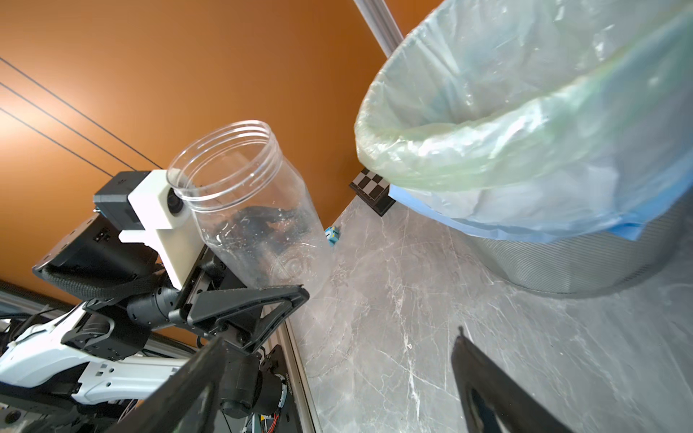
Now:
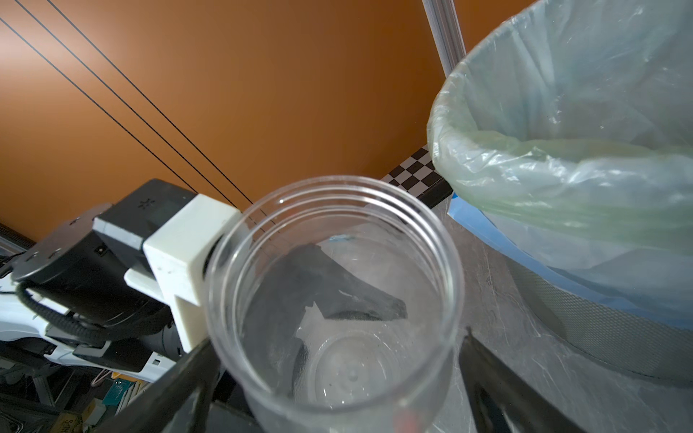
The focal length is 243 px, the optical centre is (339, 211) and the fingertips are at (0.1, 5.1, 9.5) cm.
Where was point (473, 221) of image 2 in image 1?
[405, 198]
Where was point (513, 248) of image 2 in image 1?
[430, 211]
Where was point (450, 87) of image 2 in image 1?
[370, 95]
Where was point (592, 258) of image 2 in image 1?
[469, 205]
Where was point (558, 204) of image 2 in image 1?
[427, 171]
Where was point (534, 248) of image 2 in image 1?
[440, 206]
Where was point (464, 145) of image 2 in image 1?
[369, 140]
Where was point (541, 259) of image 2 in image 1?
[446, 214]
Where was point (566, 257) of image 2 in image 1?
[458, 208]
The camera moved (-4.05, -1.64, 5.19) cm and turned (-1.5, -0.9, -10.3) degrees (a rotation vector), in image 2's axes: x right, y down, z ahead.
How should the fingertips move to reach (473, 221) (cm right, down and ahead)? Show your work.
Match in image 1: (405, 198)
Lens distortion: small
Corrected for the turn = (405, 198) rotated by (1.5, 0.9, 10.3) degrees = (411, 204)
Disparity in x = 411 - 473 = -62 px
Pixels from centre = 411 - 339 = 72 px
Depth = (focal length * move right - pixels from centre * move ahead) / disparity = (243 * (-4.05) - 72 * 5.19) / (-62) = (-984.15 - 373.68) / (-62) = -1357.83 / (-62) = 21.9 cm
Right of the camera: about 12.2 cm
Down from the camera: about 0.8 cm
From the fingertips = (right, down, depth) - fingertips = (12.2, 0.8, 21.9) - (0.1, 5.1, 9.5) = (12.1, -4.3, 12.4) cm
Between the fingers? no
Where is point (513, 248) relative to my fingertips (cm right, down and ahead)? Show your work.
Match in image 1: (430, 211)
Lens distortion: small
Corrected for the turn = (430, 211) rotated by (1.5, 0.9, 10.3) degrees = (433, 221)
Disparity in x = 433 - 513 = -80 px
Pixels from centre = 433 - 339 = 94 px
Depth = (focal length * move right - pixels from centre * move ahead) / disparity = (243 * (-4.05) - 94 * 5.19) / (-80) = (-984.15 - 487.86) / (-80) = -1472.01 / (-80) = 18.4 cm
Right of the camera: about 13.2 cm
Down from the camera: about 2.6 cm
From the fingertips = (right, down, depth) - fingertips = (13.2, 2.6, 18.4) - (0.1, 5.1, 9.5) = (13.1, -2.5, 8.9) cm
Between the fingers? no
